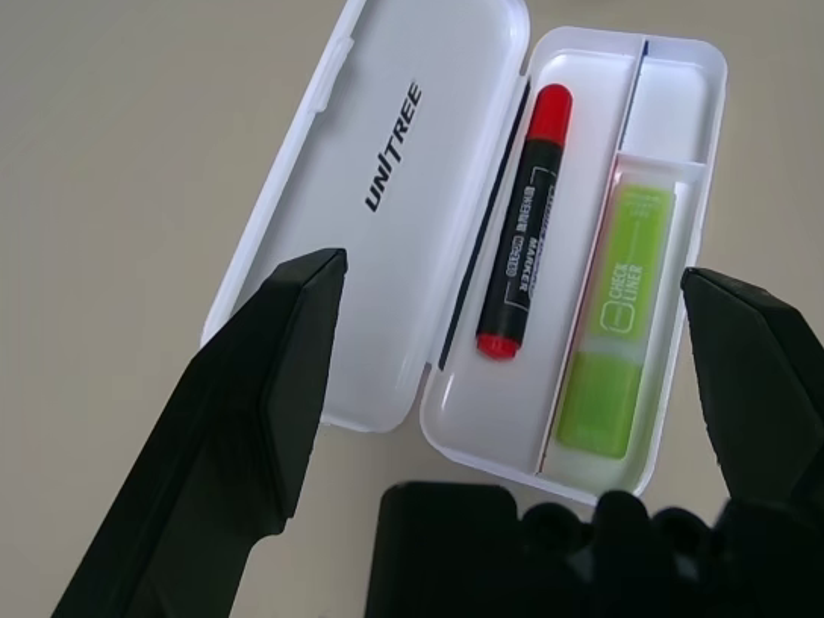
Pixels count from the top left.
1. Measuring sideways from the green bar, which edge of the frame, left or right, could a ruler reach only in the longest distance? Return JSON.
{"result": "left"}
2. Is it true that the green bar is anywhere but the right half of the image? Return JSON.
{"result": "no"}
